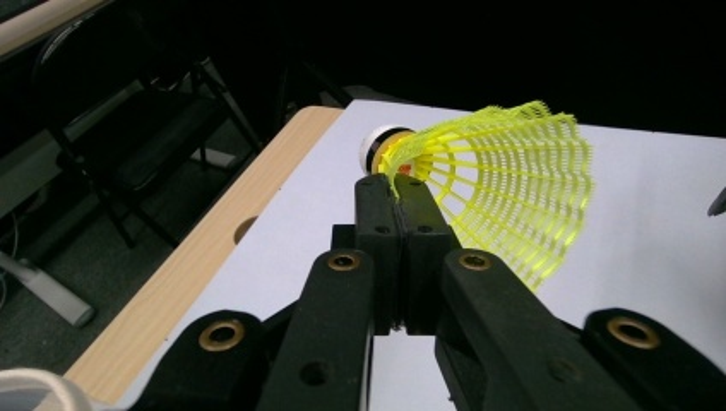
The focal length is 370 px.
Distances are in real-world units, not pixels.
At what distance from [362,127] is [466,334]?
0.470m

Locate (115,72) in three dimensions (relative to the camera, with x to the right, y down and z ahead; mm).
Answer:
(-575, -310, 861)

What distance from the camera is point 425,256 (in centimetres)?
8.3

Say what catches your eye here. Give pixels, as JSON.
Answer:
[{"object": "white rounded cap", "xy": [370, 144]}]

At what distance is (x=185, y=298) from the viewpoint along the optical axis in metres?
0.408

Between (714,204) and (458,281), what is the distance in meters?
0.259

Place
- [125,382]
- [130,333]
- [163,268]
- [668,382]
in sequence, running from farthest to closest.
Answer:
1. [163,268]
2. [130,333]
3. [125,382]
4. [668,382]

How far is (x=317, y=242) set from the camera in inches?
15.72

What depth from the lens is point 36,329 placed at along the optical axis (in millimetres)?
1223

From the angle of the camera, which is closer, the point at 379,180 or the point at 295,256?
the point at 379,180

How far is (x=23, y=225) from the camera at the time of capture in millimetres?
1568

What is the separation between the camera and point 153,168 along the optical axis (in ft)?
3.206

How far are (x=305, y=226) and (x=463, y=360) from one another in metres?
0.356

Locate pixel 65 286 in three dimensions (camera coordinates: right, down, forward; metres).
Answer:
(-1.064, 0.296, 1.324)

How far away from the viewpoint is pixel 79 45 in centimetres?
73.5

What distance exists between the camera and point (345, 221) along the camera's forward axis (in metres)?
0.411

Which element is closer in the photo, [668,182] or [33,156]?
[668,182]

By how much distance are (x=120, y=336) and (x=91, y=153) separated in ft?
2.892
